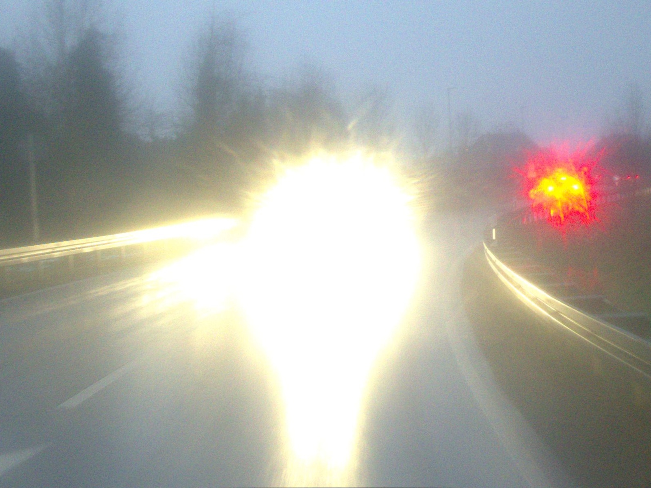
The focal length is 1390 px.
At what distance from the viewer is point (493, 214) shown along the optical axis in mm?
24082

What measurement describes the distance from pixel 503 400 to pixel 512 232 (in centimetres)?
1309

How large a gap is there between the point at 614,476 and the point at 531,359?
6.12 meters

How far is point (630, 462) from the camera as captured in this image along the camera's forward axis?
9.02 meters

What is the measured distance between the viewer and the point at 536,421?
34.5 feet

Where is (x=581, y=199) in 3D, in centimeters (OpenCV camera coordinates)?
(1436, -251, 7820)

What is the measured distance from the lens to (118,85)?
38.5 m

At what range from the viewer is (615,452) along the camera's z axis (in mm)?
9358

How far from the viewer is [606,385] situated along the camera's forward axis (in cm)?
1236

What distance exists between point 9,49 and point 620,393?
61974 mm

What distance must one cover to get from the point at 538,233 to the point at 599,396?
1243 centimetres

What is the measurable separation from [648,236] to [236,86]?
20917mm

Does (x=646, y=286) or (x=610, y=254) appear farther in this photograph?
(x=610, y=254)

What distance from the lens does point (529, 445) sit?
9387 mm

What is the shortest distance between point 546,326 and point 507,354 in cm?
339

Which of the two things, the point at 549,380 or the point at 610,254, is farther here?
the point at 610,254

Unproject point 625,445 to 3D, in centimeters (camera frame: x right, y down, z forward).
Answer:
(206, 137, 958)

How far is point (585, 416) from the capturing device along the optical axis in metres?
10.8

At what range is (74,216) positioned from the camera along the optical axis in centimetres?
6641

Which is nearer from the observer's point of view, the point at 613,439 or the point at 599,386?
the point at 613,439

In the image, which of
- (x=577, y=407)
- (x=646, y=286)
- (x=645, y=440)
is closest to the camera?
(x=645, y=440)

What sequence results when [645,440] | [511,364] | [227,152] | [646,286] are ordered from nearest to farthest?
1. [645,440]
2. [511,364]
3. [646,286]
4. [227,152]

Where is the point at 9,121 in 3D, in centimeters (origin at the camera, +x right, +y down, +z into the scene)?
(-1612, -622, 7121)
